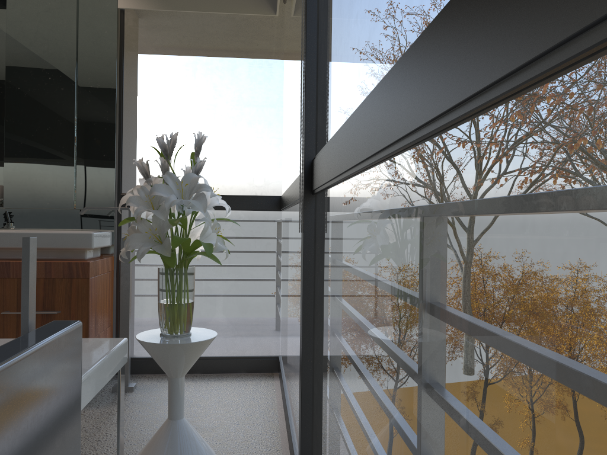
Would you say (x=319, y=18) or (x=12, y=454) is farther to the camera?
(x=319, y=18)

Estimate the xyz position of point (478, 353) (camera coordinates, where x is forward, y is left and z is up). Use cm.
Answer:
(155, -52, -39)

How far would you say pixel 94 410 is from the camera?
2.53m

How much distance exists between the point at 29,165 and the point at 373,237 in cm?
237

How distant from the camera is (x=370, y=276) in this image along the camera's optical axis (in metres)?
2.68

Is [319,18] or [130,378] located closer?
[319,18]

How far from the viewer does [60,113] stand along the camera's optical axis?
3066 millimetres

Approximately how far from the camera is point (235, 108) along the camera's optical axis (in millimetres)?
5663

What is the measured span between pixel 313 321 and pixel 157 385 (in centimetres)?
103

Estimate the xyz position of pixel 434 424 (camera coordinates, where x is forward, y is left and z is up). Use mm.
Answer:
(2632, -654, -1013)

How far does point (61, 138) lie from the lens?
307 cm

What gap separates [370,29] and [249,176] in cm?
420

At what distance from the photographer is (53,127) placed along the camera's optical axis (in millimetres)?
3062

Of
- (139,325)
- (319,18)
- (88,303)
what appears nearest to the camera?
(88,303)

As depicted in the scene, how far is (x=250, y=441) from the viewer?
2.20 m

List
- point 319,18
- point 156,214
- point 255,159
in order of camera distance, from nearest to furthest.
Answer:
1. point 156,214
2. point 319,18
3. point 255,159

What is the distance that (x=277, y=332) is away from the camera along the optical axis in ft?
28.5

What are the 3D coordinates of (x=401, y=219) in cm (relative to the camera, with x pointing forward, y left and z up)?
(160, -30, 1)

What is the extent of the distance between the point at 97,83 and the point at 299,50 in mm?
1581

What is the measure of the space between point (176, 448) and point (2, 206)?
201 centimetres

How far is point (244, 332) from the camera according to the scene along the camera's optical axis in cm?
862

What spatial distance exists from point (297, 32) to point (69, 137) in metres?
1.88

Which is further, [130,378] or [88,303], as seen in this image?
[130,378]
